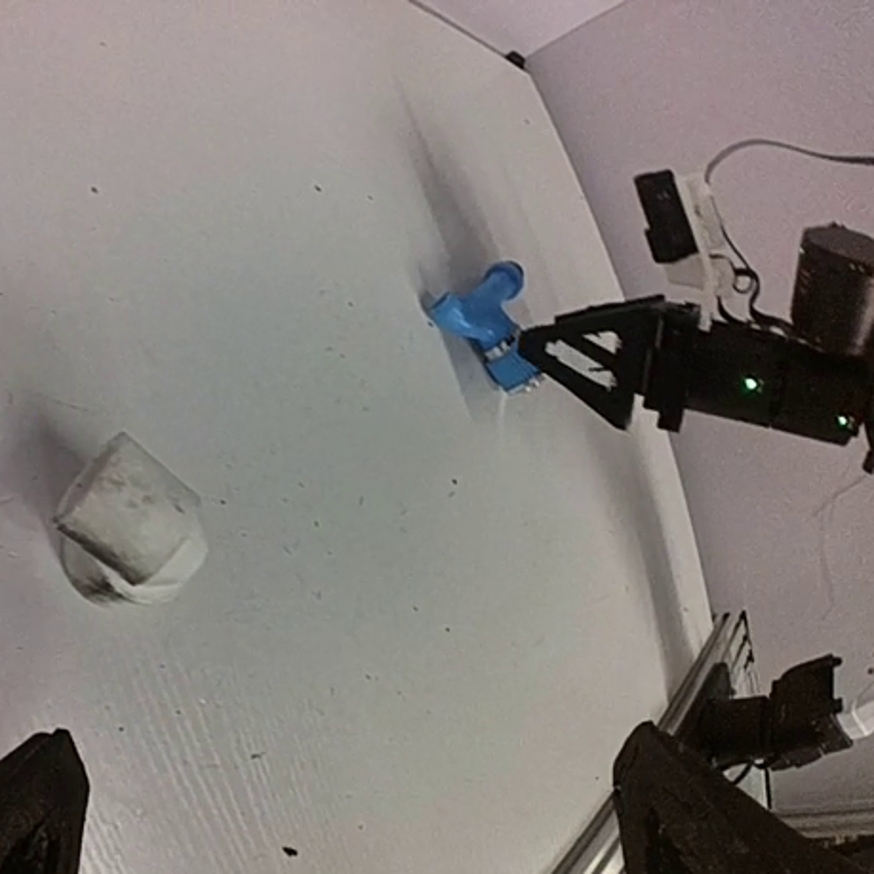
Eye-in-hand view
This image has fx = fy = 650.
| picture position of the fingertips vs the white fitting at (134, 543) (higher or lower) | lower |
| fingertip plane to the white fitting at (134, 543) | 7.6 centimeters |
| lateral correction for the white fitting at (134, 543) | left by 6.0 centimeters |
